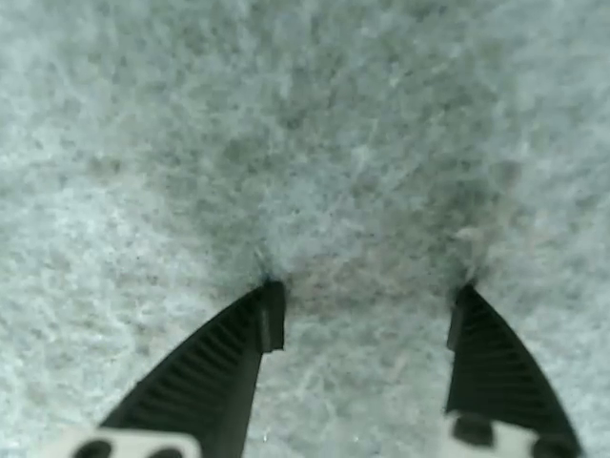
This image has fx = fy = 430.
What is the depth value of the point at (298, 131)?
103 millimeters
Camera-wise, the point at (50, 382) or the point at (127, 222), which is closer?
the point at (127, 222)
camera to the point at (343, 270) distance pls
125 millimeters
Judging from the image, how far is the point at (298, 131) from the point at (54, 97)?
56 millimeters
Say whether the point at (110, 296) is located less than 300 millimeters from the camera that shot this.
yes
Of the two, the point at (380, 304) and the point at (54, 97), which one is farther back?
the point at (380, 304)
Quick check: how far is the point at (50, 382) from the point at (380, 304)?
117 millimeters
